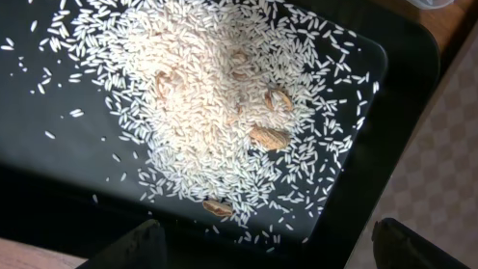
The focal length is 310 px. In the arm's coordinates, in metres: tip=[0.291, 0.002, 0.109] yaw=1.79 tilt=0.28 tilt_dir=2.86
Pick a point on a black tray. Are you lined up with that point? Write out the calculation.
Black tray: at (26, 207)
Spot straight below the gripper: (242, 140)
Error right in the picture ≈ -0.129 m
Error up in the picture ≈ -0.035 m
Picture right, in the arm's axes = (cos(yaw), sin(yaw)) = (cos(1.79), sin(1.79)) = (-0.217, 0.976)
Picture up, in the arm's axes = (-sin(yaw), cos(yaw)) = (-0.976, -0.217)
Move = error right × picture right + error up × picture up = -0.129 × (-0.217, 0.976) + (-0.035) × (-0.976, -0.217) = (0.062, -0.118) m
New position = tip + move = (0.291, 0.002) + (0.062, -0.118) = (0.353, -0.116) m
Distance to move = √(0.062² + (-0.118)²) = 0.133 m
Lined up (within 0.02 m)? 0.133 ≥ 0.02, so no
